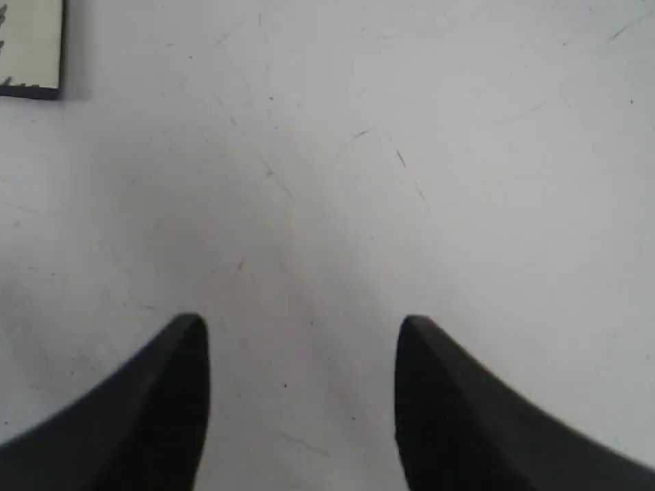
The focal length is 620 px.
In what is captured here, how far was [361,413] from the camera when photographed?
239 millimetres

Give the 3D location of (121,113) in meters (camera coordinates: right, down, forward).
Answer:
(-0.082, -0.053, 0.243)

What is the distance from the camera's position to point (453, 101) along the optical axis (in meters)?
0.228

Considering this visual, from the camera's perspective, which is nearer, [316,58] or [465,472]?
[465,472]

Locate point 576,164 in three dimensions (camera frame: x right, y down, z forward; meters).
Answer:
(0.088, -0.029, 0.225)

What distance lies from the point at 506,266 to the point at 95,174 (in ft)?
0.534

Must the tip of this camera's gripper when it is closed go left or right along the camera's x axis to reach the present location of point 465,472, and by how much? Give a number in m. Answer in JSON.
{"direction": "right", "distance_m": 0.022}

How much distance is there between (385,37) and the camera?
0.230 meters

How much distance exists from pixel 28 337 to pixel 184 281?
0.230 ft

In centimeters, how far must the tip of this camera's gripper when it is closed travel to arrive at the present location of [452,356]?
3.4

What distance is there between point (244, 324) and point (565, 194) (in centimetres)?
12.8

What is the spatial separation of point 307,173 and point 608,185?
107 millimetres

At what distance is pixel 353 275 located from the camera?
23.6cm

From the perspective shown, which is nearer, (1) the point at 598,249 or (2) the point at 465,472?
(2) the point at 465,472

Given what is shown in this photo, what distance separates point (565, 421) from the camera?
0.755ft

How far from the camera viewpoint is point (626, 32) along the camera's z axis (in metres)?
0.220

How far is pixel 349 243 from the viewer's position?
0.236 m

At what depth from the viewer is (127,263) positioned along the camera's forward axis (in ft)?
0.809

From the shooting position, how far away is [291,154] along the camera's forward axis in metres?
0.236

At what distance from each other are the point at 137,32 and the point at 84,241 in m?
0.086

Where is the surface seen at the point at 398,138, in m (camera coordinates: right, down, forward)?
(0.026, -0.040, 0.231)

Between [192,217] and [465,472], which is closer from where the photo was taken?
[465,472]

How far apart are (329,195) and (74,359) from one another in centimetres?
12.3

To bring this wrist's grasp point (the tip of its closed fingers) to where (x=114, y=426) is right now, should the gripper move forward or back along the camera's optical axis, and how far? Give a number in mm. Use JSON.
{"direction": "back", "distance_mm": 47}

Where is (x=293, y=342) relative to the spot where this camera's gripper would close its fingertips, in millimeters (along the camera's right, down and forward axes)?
(-8, 14, 118)
